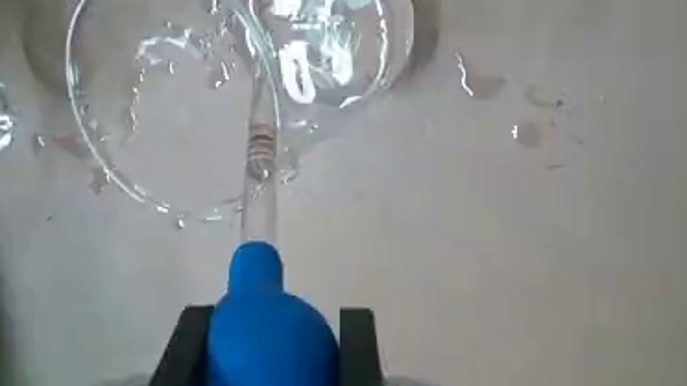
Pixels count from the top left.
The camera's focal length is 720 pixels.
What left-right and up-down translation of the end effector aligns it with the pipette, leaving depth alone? 0.4cm to the left, then 1.7cm up
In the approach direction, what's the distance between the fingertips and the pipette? Approx. 0.6cm
